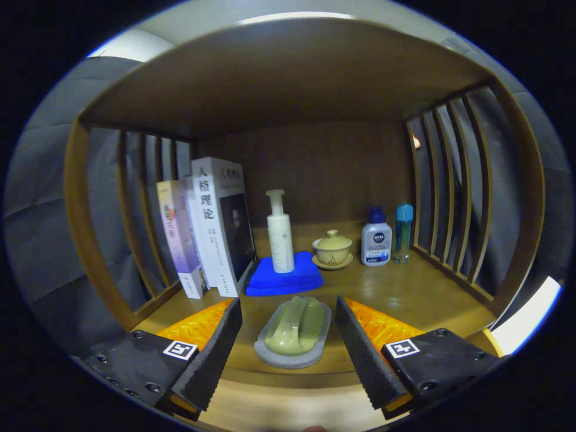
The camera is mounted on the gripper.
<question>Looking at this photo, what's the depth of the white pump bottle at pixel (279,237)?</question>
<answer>Around 0.353 metres.</answer>
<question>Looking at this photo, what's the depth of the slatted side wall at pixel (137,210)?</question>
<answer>Around 0.267 metres.</answer>
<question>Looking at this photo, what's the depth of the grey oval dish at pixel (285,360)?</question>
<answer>Around 0.144 metres.</answer>
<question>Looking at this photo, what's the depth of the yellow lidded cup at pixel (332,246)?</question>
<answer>Around 0.361 metres.</answer>
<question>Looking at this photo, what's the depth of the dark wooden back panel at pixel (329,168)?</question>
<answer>Around 0.427 metres.</answer>
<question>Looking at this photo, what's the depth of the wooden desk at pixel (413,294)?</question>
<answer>Around 0.244 metres.</answer>
